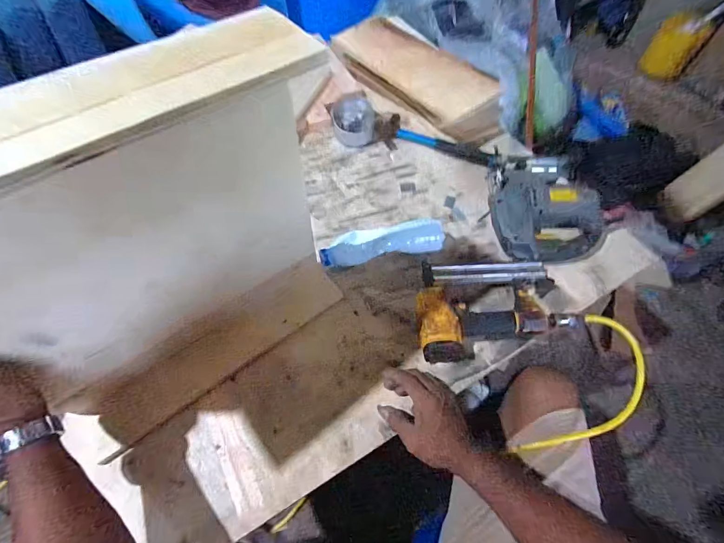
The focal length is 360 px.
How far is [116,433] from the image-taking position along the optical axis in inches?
19.25

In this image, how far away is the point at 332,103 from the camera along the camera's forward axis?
2.812 feet

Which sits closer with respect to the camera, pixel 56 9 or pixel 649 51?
pixel 56 9

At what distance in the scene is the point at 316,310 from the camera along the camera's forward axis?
0.60m

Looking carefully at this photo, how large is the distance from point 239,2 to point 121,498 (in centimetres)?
193.8

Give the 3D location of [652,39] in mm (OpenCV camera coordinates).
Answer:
(1359, -1087, 1664)

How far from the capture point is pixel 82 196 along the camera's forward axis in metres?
0.35

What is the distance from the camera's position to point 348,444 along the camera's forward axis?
492 millimetres

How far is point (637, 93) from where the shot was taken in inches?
68.23

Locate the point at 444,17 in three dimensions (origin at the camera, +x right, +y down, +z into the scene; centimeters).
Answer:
(28.9, -89.0, 124.5)

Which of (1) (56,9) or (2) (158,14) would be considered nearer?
(1) (56,9)

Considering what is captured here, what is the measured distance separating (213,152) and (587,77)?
1.97 metres

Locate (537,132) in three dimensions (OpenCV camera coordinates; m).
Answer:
(0.762, -0.603, 1.540)

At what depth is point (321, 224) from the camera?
27.32 inches

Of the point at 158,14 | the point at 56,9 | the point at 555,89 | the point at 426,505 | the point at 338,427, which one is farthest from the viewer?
the point at 555,89

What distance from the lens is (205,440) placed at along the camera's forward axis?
0.49 m

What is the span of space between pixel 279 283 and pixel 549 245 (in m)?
0.49

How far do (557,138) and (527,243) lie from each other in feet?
3.98

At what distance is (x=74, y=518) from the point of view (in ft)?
1.08

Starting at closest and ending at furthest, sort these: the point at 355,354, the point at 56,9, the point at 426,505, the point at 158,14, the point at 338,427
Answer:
1. the point at 338,427
2. the point at 355,354
3. the point at 426,505
4. the point at 56,9
5. the point at 158,14

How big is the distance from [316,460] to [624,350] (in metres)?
0.50

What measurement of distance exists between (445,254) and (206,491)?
0.52 m

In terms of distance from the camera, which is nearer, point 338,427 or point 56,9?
point 338,427
